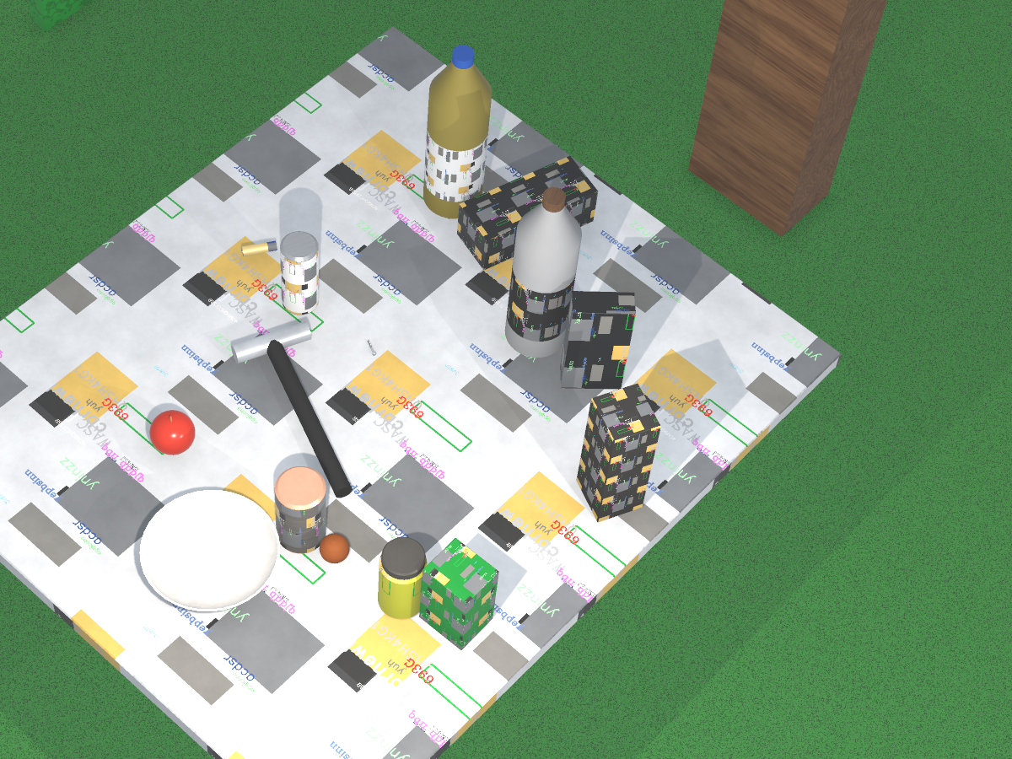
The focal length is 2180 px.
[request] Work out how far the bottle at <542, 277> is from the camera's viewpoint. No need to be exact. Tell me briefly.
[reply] It's 2.9 meters away.
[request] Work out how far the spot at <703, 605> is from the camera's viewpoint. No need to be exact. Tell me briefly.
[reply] It's 3.9 meters away.
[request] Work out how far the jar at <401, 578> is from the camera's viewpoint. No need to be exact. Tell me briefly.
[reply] It's 2.8 meters away.
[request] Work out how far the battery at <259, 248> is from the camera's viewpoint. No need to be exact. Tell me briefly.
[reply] It's 3.2 meters away.
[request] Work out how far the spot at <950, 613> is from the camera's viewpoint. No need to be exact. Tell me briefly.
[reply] It's 4.0 meters away.
